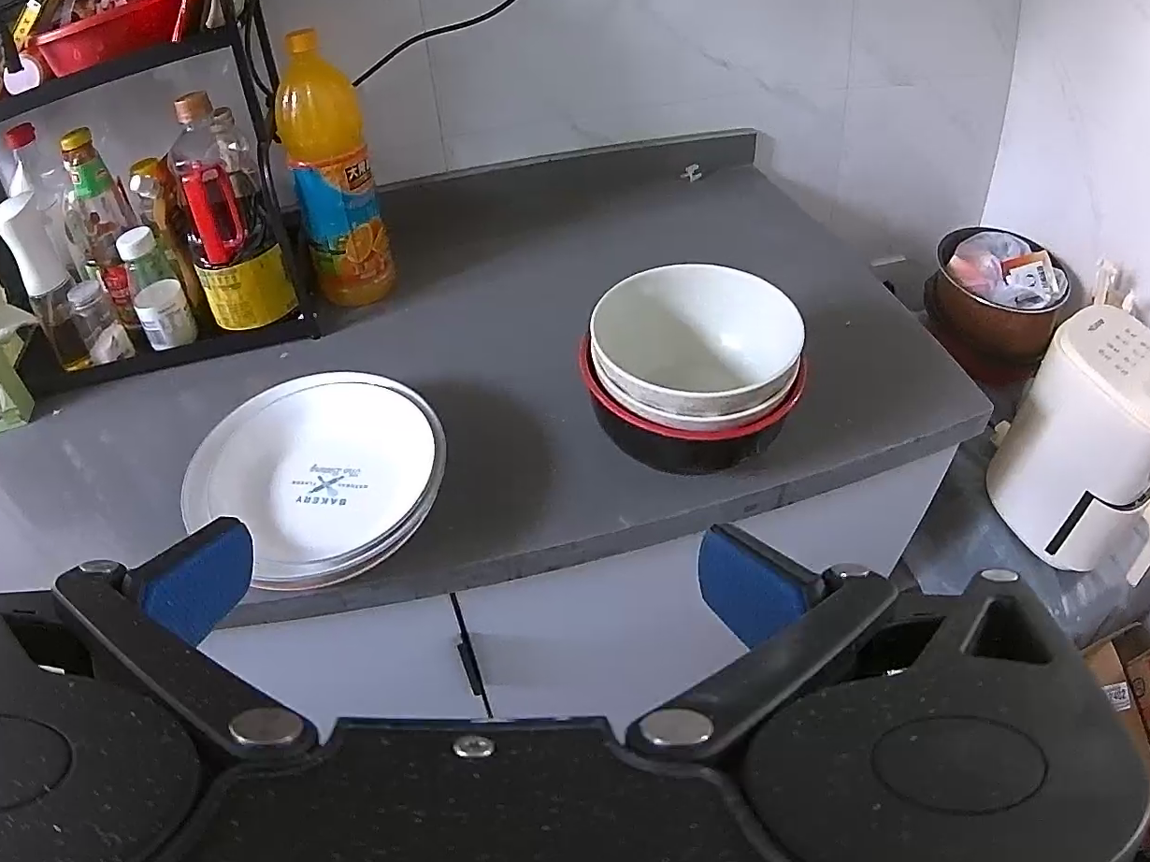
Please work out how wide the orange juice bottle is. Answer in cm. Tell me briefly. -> Something like 7 centimeters.
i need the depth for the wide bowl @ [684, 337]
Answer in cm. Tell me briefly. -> Somewhere near 54 centimeters.
